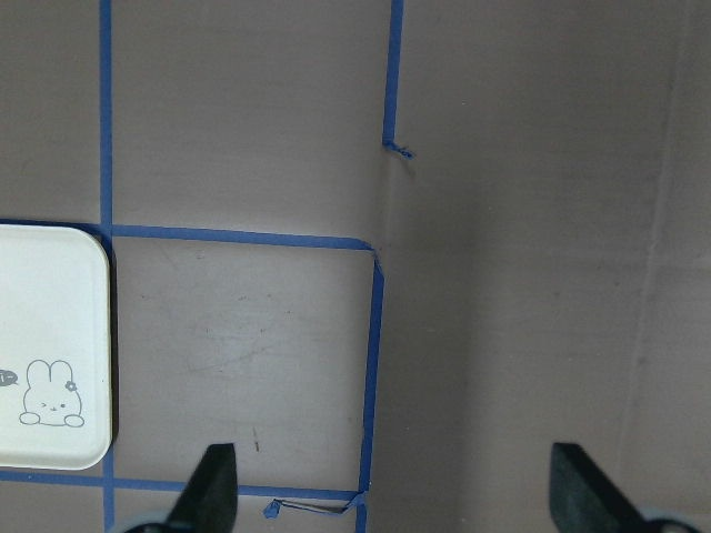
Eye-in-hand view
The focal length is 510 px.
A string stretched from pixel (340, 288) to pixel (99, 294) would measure 0.212 m.
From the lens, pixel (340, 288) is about 0.455 m away.
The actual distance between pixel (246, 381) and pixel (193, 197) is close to 0.171 m.
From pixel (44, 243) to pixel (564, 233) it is 0.454 m.
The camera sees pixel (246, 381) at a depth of 0.467 m.
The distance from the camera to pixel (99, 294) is 0.452 m.
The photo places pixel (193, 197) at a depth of 0.442 m.
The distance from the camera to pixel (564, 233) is 0.450 m.
